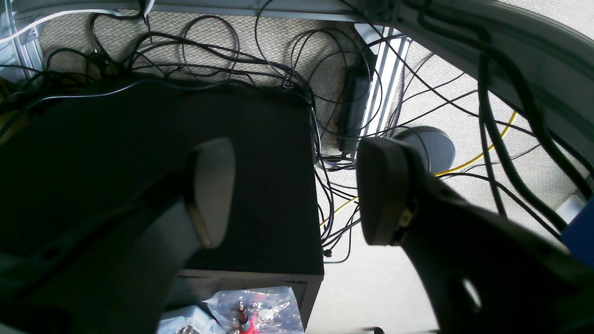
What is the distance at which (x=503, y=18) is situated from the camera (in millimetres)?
225

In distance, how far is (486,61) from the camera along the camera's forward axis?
22.5 centimetres

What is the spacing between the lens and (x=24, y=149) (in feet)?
1.18

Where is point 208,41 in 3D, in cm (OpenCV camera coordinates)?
(-21.5, -29.4, 57.6)

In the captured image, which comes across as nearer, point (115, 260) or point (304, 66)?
point (115, 260)

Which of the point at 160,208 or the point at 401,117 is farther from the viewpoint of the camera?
the point at 401,117

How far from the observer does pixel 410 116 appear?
28.99 inches

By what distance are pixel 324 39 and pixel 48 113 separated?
549 mm

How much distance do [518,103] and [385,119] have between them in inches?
20.13

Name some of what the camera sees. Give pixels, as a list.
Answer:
- black box (153,171)
- yellow cable (474,160)

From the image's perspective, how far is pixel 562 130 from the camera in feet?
0.57

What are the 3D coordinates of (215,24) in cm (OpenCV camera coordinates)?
(-19.1, -32.2, 55.5)

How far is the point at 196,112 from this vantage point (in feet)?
1.61

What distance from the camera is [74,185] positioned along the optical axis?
1.060 feet

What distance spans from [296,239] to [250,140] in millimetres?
214

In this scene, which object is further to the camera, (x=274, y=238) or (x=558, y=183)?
(x=558, y=183)

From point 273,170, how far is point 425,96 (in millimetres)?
540

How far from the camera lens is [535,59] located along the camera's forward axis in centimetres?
19.1
